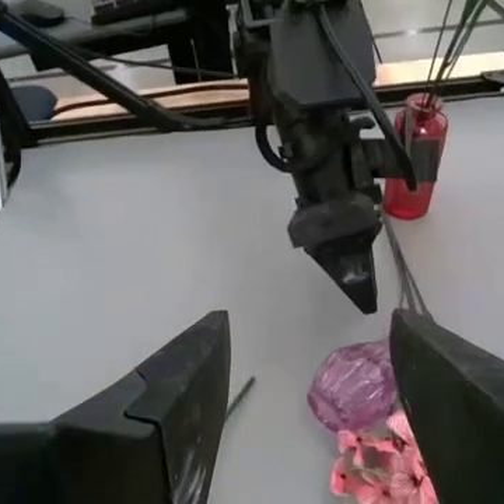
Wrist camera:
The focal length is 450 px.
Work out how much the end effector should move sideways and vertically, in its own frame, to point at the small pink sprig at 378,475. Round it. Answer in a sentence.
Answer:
The gripper should go 7 cm to the right and 20 cm down.
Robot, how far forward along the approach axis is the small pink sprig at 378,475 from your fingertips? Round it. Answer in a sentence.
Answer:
The small pink sprig at 378,475 lies ahead of the gripper tips, along the gripper axis, by 14 cm.
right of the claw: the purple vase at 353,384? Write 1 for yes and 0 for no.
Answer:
1
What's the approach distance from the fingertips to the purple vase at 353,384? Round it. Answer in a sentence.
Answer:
Measured along the approach axis, the fingertips are short of the purple vase at 353,384 by 18 cm.
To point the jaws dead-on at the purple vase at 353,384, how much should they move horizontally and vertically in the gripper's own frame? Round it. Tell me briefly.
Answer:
You'd move 5 cm to the right and 15 cm down.
